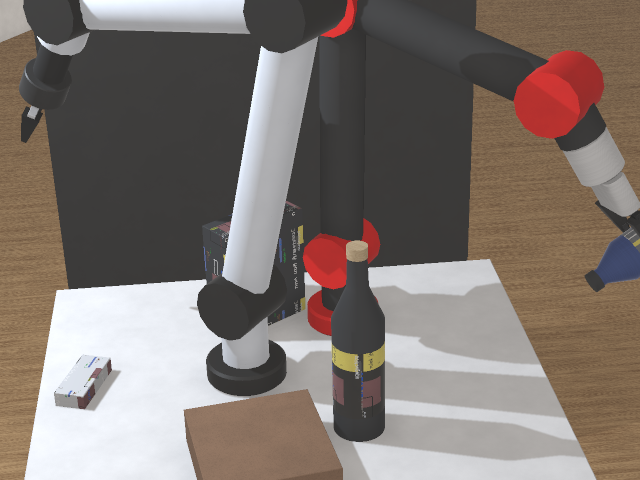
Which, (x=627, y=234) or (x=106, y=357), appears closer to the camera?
(x=627, y=234)

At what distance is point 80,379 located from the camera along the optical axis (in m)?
1.907

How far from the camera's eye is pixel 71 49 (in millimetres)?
1822

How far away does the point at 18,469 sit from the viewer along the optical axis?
2812 millimetres

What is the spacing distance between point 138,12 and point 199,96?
0.617 m

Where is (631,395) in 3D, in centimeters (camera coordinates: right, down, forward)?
(76.0, 37.9, 301.3)

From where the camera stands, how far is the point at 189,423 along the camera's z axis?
1744 mm

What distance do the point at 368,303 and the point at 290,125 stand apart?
0.267m

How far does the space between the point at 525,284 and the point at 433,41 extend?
1.887m

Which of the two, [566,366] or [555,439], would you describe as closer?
[555,439]

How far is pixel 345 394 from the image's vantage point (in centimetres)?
175.8

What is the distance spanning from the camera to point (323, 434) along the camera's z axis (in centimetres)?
171.3

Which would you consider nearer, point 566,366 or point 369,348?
point 369,348

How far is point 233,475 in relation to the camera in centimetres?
163.7

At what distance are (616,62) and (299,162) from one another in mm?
3098

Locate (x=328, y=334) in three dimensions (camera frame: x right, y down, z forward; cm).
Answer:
(1.4, 15.6, 204.4)

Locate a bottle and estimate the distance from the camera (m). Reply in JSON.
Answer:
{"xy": [617, 262], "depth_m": 1.729}

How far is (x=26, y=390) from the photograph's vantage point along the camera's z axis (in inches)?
121.88
